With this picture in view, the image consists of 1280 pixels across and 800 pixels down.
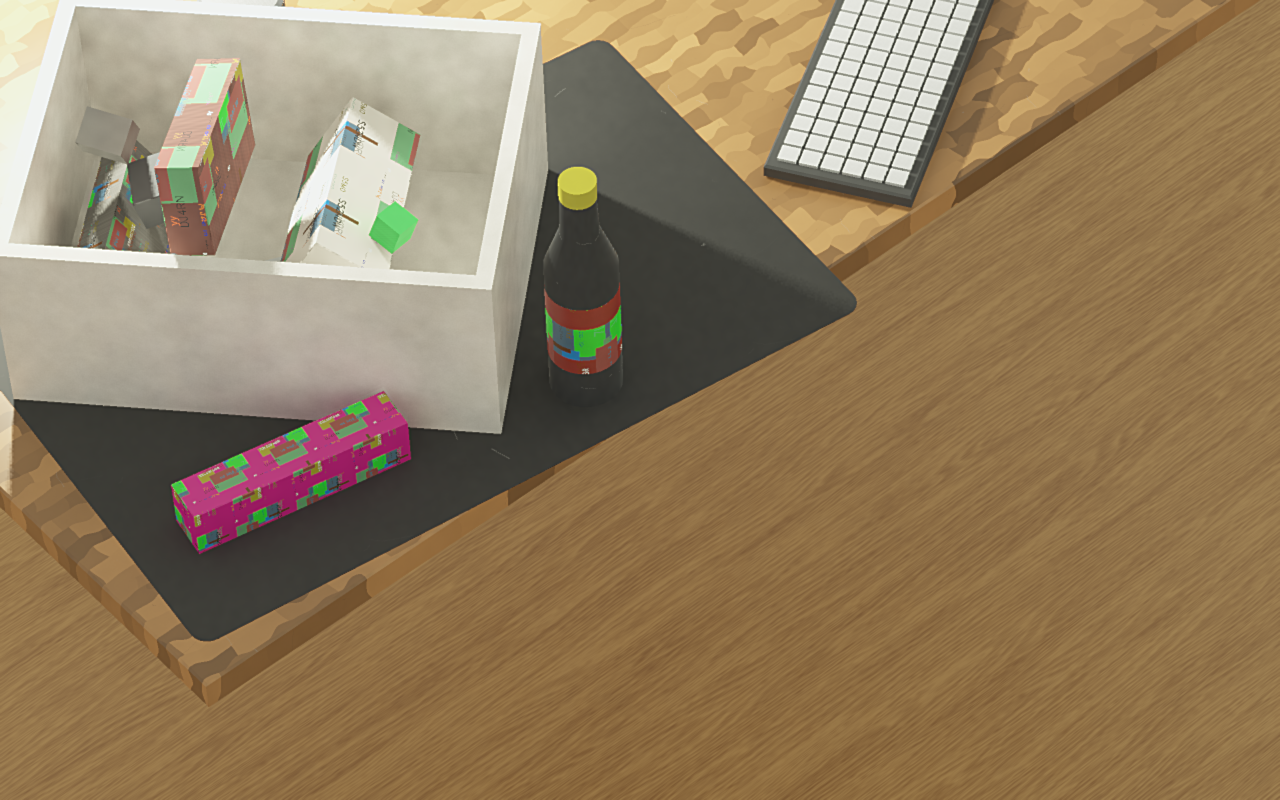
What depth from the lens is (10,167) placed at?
12.839 feet

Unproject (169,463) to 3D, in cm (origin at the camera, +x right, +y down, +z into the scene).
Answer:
(-37.7, 5.1, 368.7)

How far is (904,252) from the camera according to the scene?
4.969 m

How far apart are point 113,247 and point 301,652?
38.18 inches

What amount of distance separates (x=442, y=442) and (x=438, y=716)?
91.1 centimetres

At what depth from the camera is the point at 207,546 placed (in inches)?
142.57

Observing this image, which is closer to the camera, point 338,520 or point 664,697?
point 338,520

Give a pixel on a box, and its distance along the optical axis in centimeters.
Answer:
(205,157), 360.3 centimeters

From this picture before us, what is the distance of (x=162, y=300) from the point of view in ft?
11.897

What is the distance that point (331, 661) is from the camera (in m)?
4.610

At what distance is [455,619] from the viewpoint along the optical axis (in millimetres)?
4643

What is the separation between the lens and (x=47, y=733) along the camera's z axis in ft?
14.953

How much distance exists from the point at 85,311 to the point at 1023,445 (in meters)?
1.416

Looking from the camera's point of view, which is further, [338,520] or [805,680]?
[805,680]

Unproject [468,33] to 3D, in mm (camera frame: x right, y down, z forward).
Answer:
(-141, -301, 3769)

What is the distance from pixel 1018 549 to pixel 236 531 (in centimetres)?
127.4

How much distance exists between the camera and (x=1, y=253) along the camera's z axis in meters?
3.610

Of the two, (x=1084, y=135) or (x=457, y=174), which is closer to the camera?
(x=457, y=174)
